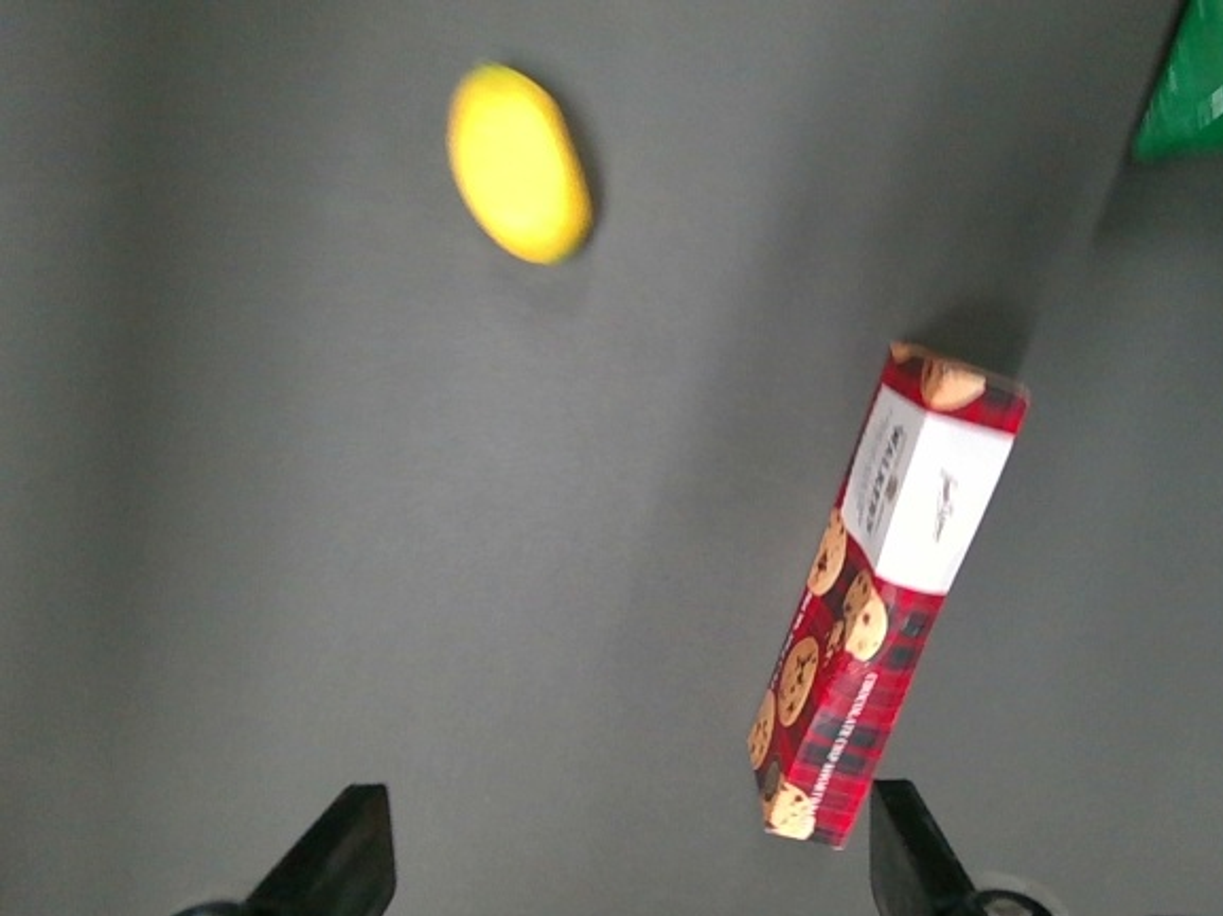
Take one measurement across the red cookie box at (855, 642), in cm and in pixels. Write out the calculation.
Actual size ≈ 23.0 cm
Endpoints: (780, 837), (965, 363)
Size in the image = √((965 − 780)² + (837 − 363)²) = 509 px
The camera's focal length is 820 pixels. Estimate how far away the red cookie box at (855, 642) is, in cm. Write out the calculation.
Depth = focal length × actual size ÷ size in the image = 820 × 23.0 ÷ 509 = 37.1 cm
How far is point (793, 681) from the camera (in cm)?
43.0
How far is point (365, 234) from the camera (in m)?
0.421
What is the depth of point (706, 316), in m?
0.425
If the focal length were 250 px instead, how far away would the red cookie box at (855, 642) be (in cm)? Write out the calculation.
Depth = focal length × actual size ÷ size in the image = 250 × 23.0 ÷ 509 = 11.3 cm
